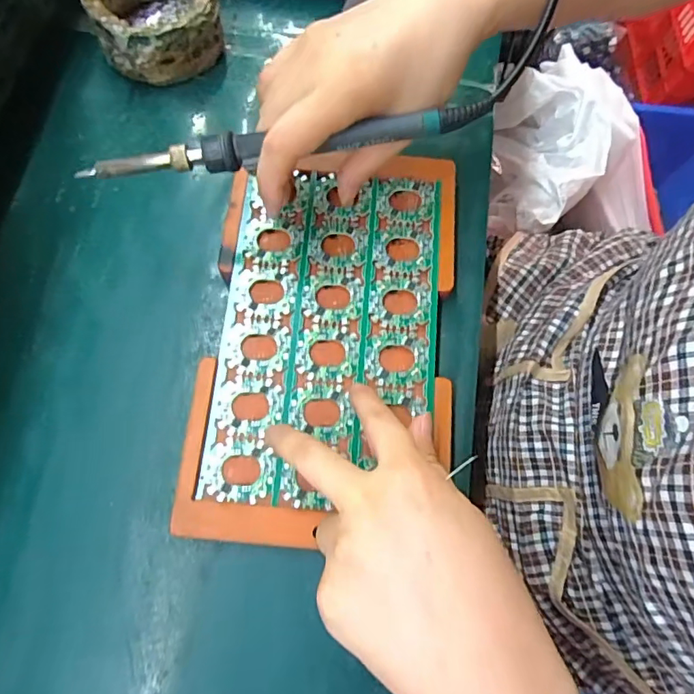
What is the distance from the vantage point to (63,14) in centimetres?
36.1

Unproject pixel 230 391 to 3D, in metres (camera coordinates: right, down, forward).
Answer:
(-0.065, 0.025, 0.276)

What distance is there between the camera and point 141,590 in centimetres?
25.3

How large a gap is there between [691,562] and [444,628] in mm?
101

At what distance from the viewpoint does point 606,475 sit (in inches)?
9.99

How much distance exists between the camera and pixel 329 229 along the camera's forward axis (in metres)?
0.307

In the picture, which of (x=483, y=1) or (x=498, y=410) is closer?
(x=483, y=1)

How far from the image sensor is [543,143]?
78.6 cm

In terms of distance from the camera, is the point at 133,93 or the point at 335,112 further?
the point at 133,93

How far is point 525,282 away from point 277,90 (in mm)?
257

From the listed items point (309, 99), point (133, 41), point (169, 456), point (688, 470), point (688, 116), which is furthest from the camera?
point (688, 116)

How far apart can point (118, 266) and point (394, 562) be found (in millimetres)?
241

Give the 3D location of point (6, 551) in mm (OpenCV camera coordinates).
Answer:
(-178, 107, 262)

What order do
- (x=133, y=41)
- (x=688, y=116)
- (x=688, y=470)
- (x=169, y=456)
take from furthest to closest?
(x=688, y=116)
(x=133, y=41)
(x=169, y=456)
(x=688, y=470)

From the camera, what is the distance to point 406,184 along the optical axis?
316 mm

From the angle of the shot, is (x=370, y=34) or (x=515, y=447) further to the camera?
(x=515, y=447)

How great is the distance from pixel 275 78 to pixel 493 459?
27.7 centimetres

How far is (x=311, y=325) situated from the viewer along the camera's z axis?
0.289 metres

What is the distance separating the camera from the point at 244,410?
0.898ft

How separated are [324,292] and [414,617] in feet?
0.586

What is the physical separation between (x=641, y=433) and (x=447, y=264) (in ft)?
0.450

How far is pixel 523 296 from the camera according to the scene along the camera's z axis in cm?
42.1

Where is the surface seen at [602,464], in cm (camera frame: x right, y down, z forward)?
(13.3, 6.1, 26.1)
